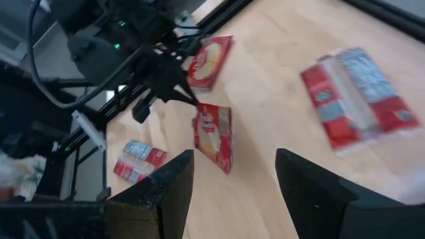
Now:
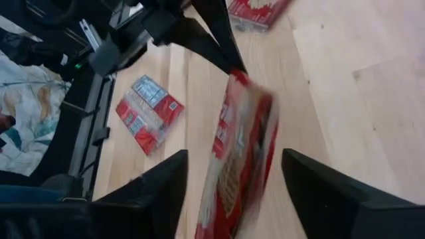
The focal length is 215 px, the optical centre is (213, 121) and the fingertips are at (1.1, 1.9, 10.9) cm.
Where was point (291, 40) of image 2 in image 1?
[224, 94]
